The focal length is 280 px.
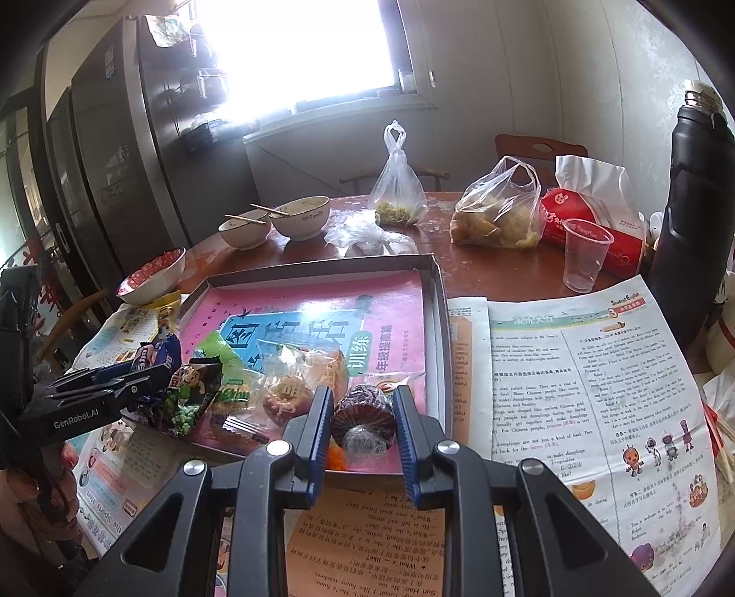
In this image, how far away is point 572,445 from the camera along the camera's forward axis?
14.4 centimetres

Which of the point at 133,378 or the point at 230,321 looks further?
the point at 230,321

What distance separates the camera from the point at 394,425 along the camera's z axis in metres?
0.107

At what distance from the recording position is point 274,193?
50.36 inches

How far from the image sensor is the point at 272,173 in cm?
121.2

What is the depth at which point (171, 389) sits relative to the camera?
6.68 inches

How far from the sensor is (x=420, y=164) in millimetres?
1108

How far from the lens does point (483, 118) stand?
2.991 feet

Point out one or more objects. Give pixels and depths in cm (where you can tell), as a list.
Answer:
- black flask (693,202)
- red tissue pack (591,215): 27.6 cm
- clear cup (583,257)
- blue packet (156,356): 18.5 cm
- dark round wrapped snack (363,418): 10.7 cm

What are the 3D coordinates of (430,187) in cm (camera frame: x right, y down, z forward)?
(28.6, -58.3, 110.5)

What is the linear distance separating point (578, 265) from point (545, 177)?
2.902 feet

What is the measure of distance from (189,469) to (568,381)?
0.250 metres

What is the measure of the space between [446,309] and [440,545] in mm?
168

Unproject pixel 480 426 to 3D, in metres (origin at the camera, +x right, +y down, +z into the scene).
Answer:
(0.080, 0.072, 0.174)

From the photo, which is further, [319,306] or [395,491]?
[319,306]

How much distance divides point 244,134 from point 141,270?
81.7cm

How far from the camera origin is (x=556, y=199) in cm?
31.7

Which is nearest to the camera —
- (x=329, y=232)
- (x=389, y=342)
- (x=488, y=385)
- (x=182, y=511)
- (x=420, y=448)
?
(x=182, y=511)
